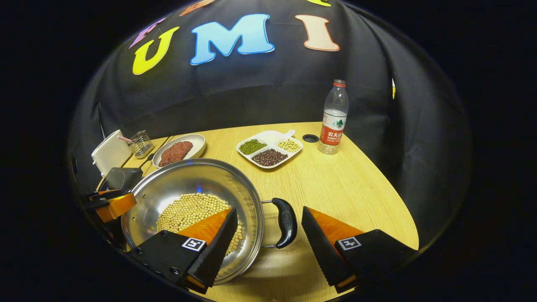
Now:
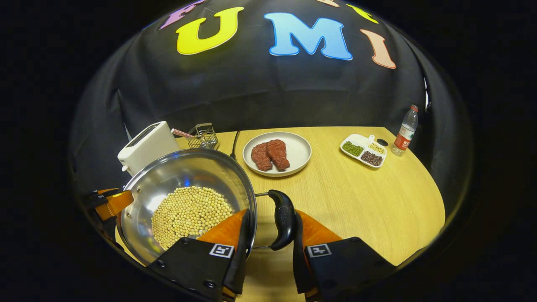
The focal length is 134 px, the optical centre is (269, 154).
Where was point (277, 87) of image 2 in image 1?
[198, 93]
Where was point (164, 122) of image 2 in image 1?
[118, 131]
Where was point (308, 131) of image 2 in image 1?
[224, 132]
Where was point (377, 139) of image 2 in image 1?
[305, 135]
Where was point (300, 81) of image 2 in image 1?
[217, 84]
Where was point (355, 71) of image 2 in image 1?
[280, 61]
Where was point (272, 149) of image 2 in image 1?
[174, 149]
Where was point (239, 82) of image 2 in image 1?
[171, 92]
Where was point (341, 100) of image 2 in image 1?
[263, 96]
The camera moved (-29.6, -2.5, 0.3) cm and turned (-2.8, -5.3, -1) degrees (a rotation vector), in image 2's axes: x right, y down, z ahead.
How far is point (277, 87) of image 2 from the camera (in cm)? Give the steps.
Same point in image 1: (198, 93)
Lens distortion: too large to triangulate
Depth ≈ 49.0 cm
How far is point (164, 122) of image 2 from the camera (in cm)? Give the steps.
Same point in image 1: (118, 131)
Lens distortion: too large to triangulate
Depth ≈ 35.5 cm
